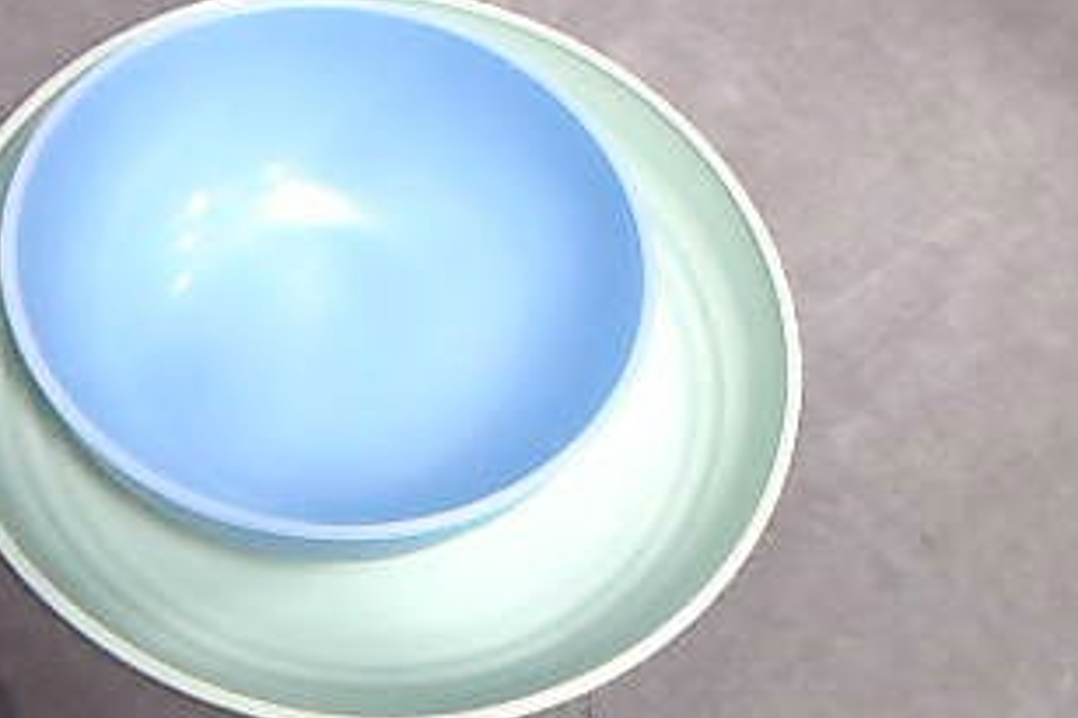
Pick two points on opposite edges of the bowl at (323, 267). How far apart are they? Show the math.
Actual size ≈ 13.6 cm
Edges: (39, 130), (599, 411)
Size in pixels = √((599 - 39)² + (411 - 130)²) = 627 px
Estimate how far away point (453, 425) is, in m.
0.38
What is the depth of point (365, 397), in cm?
38.0
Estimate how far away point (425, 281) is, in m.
0.40
